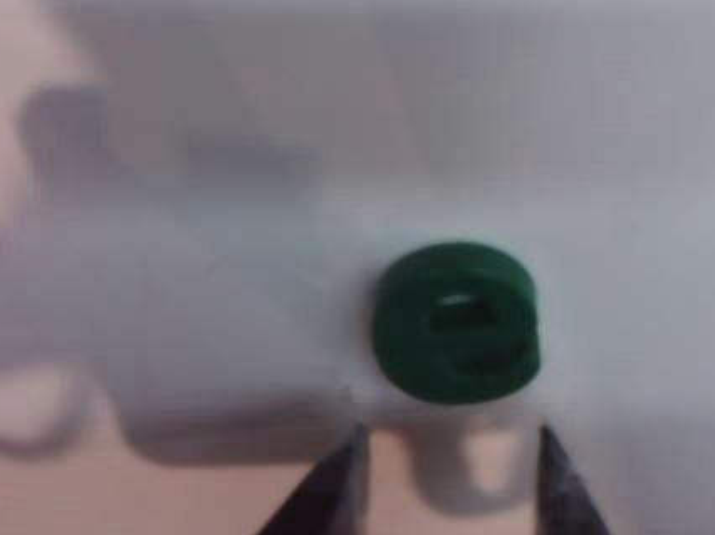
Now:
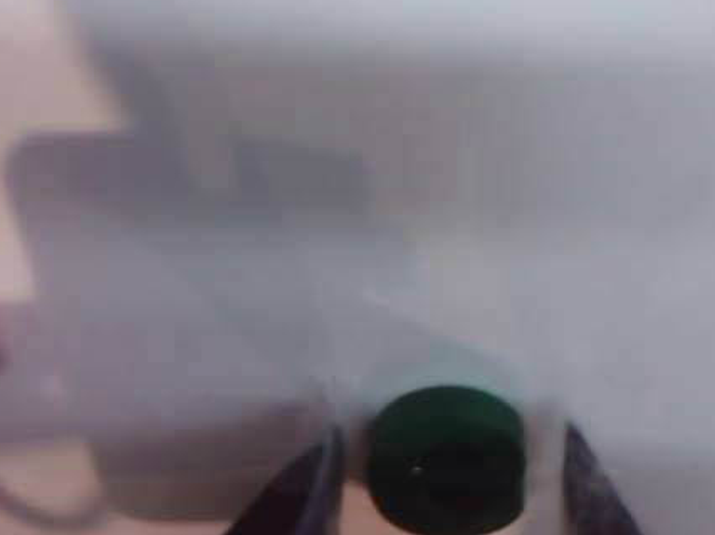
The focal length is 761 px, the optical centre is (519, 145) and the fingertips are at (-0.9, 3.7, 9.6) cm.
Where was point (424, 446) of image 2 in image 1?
[431, 300]
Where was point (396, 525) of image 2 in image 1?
[407, 396]
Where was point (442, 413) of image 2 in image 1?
[445, 267]
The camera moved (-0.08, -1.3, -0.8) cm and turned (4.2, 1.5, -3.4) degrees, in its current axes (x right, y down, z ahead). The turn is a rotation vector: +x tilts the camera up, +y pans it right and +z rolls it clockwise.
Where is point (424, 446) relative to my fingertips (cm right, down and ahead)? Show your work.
Same point in image 1: (431, 300)
Lens distortion: small
With the camera's turn undone = (431, 300) rotated by (-4.2, -1.5, 3.4) degrees = (398, 353)
Shift in y = 353 − 446 = -93 px
Pixels from centre = 353 − 145 = 208 px
Depth = (focal length × move down − pixels from centre × move ahead) ÷ shift = (761 × (-1.3) − 208 × (-0.8)) ÷ (-93) = (-989.3 − (-166.4)) ÷ (-93) = -822.9 ÷ (-93) = 8.8 cm
Right of the camera = (x − centre x) × depth ÷ focal length = (424 − 519) × 8.8 ÷ 761 = -1.1 cm
Down from the camera = (y − centre y) × depth ÷ focal length = (446 − 145) × 8.8 ÷ 761 = 3.5 cm
From the fingertips = (right, down, depth) − fingertips = (-1.1, 3.5, 8.8) − (-0.9, 3.7, 9.6) = (-0.2, -0.2, -0.8) cm
Between the fingers? yes
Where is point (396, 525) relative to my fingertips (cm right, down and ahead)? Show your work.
Same point in image 1: (407, 396)
Lens distortion: small
With the camera's turn undone = (407, 396) rotated by (-4.2, -1.5, 3.4) degrees = (366, 453)
Shift in y = 453 − 525 = -72 px
Pixels from centre = 453 − 145 = 308 px
Depth = (focal length × move down − pixels from centre × move ahead) ÷ shift = (761 × (-1.3) − 308 × (-0.8)) ÷ (-72) = (-989.3 − (-246.4)) ÷ (-72) = -742.9 ÷ (-72) = 10.3 cm
Right of the camera = (x − centre x) × depth ÷ focal length = (396 − 519) × 10.3 ÷ 761 = -1.7 cm
Down from the camera = (y − centre y) × depth ÷ focal length = (525 − 145) × 10.3 ÷ 761 = 5.1 cm
From the fingertips = (right, down, depth) − fingertips = (-1.7, 5.1, 10.3) − (-0.9, 3.7, 9.6) = (-0.8, 1.4, 0.7) cm
Between the fingers? maybe
